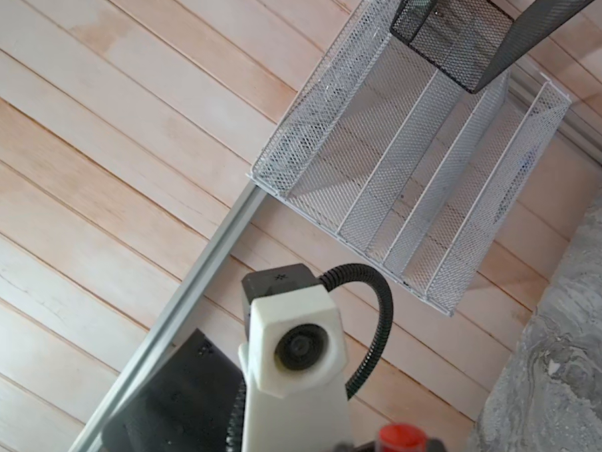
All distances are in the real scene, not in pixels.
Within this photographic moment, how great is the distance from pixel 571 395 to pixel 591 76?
0.40 meters

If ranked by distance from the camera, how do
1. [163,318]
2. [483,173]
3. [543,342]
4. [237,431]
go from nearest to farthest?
[237,431] → [543,342] → [483,173] → [163,318]

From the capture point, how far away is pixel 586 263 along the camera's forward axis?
54.3 centimetres

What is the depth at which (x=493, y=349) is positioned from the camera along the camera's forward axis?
66.8 cm

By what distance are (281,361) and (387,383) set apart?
21.44 inches

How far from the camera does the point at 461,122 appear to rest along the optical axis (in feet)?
1.97

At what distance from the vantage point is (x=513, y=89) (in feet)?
1.94

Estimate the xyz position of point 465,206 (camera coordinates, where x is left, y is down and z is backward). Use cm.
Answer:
(-23.9, -2.8, -61.3)

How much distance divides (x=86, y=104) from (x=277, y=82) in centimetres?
26.1

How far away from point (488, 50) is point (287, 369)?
0.51 m

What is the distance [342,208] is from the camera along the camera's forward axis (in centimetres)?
63.3

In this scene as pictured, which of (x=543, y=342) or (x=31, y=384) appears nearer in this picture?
(x=543, y=342)

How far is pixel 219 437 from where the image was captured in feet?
0.82

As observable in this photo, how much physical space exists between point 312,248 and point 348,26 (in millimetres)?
296

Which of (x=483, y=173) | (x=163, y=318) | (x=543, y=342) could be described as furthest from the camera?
(x=163, y=318)

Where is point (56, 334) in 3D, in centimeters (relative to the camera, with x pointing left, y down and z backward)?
(31.6, 13.4, -67.5)

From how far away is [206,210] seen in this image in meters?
0.68

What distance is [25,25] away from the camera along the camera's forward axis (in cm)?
68.5

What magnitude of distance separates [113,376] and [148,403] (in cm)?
47.2

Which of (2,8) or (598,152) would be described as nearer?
(598,152)

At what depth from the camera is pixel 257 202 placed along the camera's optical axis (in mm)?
648

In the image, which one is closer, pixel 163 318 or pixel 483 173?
pixel 483 173

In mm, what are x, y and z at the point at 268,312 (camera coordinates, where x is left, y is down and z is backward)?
(10, 30, -172)
